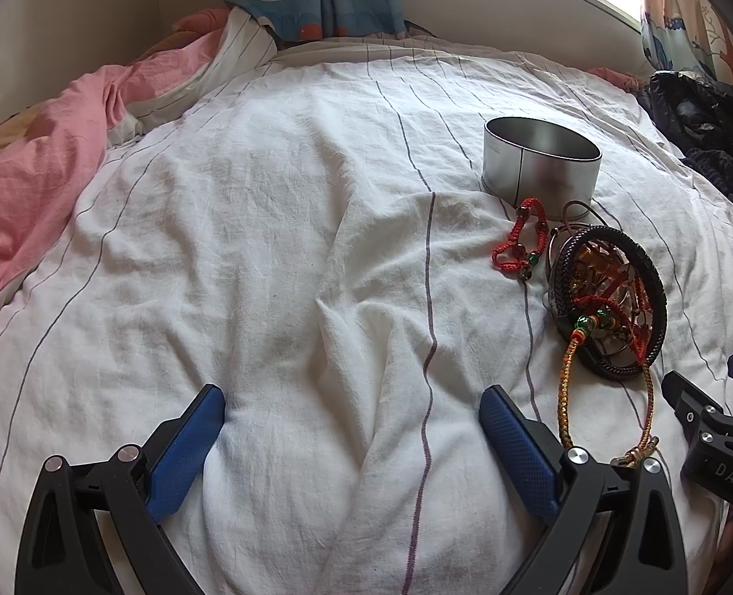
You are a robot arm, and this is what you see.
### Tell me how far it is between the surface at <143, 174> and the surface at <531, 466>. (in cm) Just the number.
31.6

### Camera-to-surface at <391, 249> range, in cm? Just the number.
14.5

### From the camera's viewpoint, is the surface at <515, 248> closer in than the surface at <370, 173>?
Yes

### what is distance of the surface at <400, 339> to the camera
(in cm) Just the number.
11.1

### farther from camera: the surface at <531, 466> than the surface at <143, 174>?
No

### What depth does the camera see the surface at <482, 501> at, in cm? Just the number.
7.2

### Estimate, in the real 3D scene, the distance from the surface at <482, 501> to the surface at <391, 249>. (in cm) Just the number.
11.1

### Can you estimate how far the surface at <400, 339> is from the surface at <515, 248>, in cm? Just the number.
9.3

